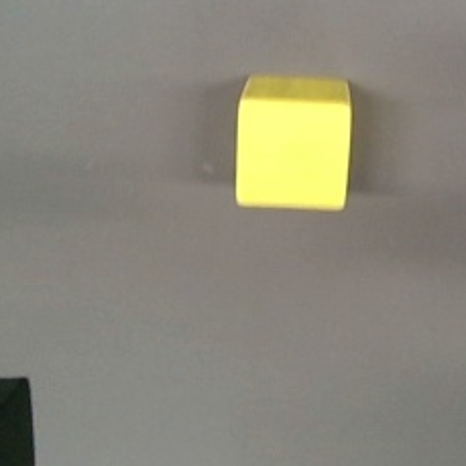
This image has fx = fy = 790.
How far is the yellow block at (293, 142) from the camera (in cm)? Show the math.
Physical size: about 6.2 cm
Endpoints: (291, 208), (296, 78)
Size in pixels = sqrt((296 - 291)^2 + (208 - 78)^2) = 130 px
Depth = focal length * physical size / size in pixels = 790 * 6.2 / 130 = 37.7 cm
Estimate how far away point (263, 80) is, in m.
0.383
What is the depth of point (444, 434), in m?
0.443
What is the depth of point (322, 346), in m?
0.431
